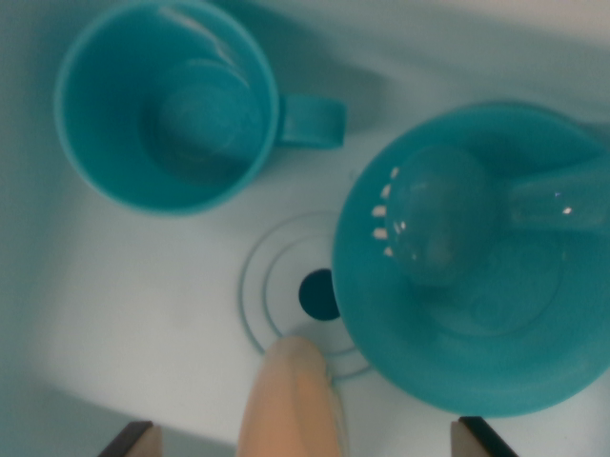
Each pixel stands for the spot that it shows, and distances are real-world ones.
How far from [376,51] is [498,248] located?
7.3 cm

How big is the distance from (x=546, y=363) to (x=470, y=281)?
0.112ft

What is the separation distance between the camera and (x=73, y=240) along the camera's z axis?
0.644ft

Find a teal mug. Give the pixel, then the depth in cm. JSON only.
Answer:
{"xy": [167, 105], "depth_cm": 19.2}

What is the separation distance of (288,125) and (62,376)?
12.1 centimetres

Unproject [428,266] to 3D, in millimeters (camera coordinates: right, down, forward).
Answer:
(34, 9, 167)

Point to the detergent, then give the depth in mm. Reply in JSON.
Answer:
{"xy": [291, 400], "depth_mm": 155}

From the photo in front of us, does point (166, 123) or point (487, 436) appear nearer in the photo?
point (487, 436)

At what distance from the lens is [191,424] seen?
0.668 feet

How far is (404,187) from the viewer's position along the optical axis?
0.17m

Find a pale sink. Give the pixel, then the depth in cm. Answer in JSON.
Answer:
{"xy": [143, 324], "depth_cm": 20.2}

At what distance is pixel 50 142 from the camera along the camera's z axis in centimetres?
17.7

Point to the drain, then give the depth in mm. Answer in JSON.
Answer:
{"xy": [319, 293], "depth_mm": 202}

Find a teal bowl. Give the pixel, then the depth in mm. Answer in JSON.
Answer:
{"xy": [477, 362], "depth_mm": 188}

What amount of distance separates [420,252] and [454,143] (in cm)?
4.1

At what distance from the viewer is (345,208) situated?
7.29 inches

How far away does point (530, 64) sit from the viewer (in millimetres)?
157

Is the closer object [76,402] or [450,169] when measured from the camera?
[450,169]

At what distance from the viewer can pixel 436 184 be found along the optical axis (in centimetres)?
16.4

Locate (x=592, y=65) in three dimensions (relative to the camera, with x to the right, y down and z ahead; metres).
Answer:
(0.071, -0.043, 0.147)

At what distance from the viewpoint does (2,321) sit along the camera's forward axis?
0.18 m

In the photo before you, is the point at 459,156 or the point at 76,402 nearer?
the point at 459,156
